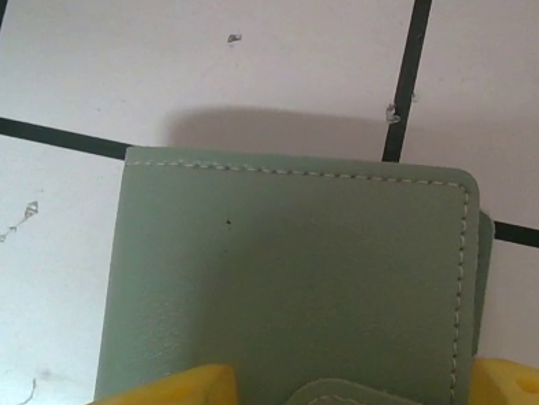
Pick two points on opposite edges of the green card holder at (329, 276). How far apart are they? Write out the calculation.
Physical span ≈ 7.1 cm
Opposite edges: (104, 328), (477, 341)
Apparent span = sqrt((477 - 104)^2 + (341 - 328)^2) = 373 px
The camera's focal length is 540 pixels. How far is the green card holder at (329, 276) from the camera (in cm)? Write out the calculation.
Distance = focal length * physical span / apparent span = 540 * 7.1 / 373 = 10.3 cm
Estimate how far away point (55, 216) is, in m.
0.125
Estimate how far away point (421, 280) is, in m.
0.102
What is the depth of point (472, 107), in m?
0.124
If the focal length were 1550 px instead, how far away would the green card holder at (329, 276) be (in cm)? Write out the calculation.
Distance = focal length * physical span / apparent span = 1550 * 7.1 / 373 = 29.5 cm
